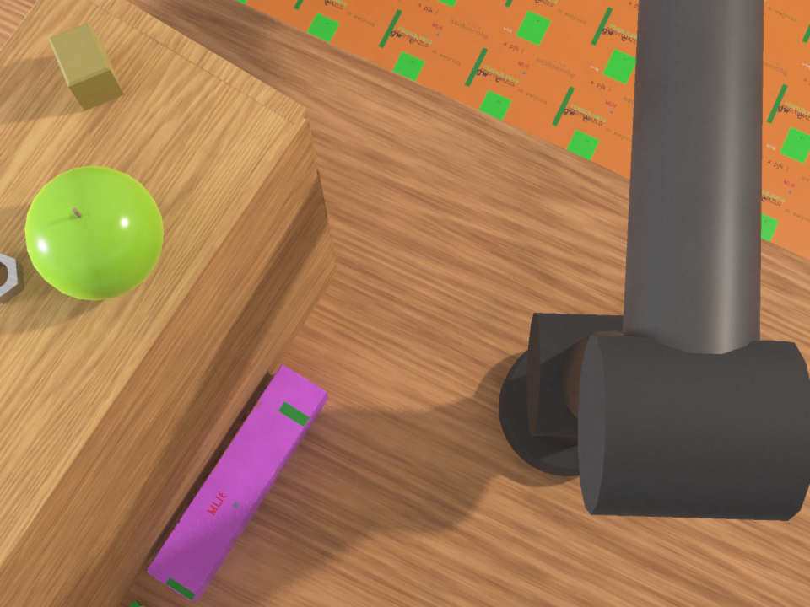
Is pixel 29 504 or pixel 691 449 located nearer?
pixel 691 449

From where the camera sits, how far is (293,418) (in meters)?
1.040

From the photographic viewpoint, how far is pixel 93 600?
36.98 inches

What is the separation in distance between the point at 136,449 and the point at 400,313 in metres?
0.357

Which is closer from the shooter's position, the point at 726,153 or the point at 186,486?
the point at 726,153

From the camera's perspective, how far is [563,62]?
2072mm

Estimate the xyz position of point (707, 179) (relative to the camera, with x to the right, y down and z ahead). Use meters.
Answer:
(0.155, -0.064, 0.623)

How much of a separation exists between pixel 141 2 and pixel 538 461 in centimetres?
57.2

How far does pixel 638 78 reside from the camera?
67.4 centimetres

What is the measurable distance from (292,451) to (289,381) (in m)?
0.063

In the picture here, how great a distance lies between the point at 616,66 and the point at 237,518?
130.1cm

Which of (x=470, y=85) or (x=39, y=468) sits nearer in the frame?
(x=39, y=468)

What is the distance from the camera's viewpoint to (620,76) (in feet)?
6.784

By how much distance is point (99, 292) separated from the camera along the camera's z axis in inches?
26.16

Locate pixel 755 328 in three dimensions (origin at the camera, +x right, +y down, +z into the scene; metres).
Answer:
(0.176, 0.013, 0.614)

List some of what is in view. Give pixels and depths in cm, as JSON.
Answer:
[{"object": "block", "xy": [86, 66], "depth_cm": 69.5}]

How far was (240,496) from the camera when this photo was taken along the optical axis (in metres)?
1.026

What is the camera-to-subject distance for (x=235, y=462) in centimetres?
103.2
